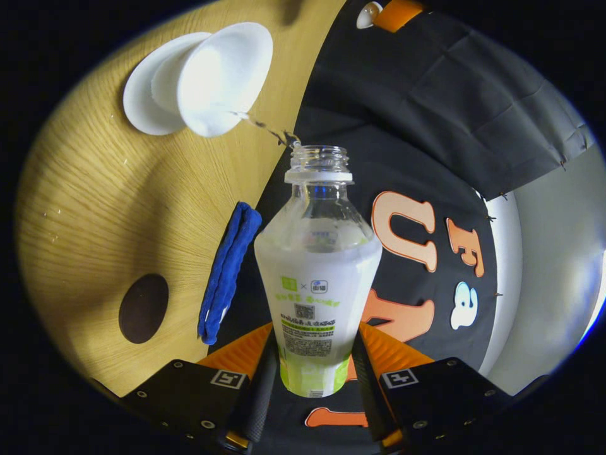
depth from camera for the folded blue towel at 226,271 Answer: ~42.7 centimeters.
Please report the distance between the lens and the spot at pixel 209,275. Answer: ~40.1 centimeters.
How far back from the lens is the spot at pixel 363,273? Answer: ~7.6 centimeters.
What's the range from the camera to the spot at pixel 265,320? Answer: ~47.4 centimeters.
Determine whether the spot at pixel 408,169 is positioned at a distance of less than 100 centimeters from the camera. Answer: Yep.
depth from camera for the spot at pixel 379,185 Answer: ~70.0 centimeters.
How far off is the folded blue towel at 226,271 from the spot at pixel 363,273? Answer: ~41.2 centimeters.
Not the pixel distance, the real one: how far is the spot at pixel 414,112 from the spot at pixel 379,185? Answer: ~41.1 centimeters.
